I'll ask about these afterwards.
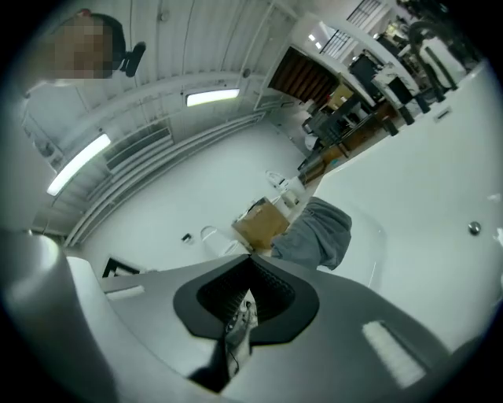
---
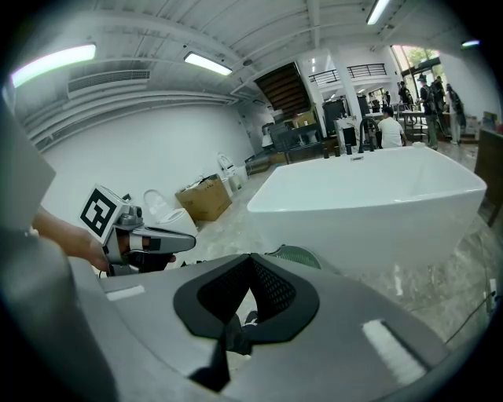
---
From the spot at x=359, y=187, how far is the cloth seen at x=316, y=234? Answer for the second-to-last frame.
0.38 metres
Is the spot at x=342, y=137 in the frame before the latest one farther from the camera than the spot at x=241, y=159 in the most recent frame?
Nope
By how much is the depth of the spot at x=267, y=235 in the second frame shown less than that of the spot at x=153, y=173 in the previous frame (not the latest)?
1.33 metres
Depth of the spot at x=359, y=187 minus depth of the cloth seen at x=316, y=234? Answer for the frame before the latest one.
0.07 metres
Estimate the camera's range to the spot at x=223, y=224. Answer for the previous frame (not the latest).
2.30 metres
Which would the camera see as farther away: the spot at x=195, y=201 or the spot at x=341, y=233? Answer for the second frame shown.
The spot at x=195, y=201
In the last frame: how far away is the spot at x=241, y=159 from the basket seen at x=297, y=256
3.76 metres
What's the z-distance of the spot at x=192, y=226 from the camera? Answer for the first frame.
2.09 metres
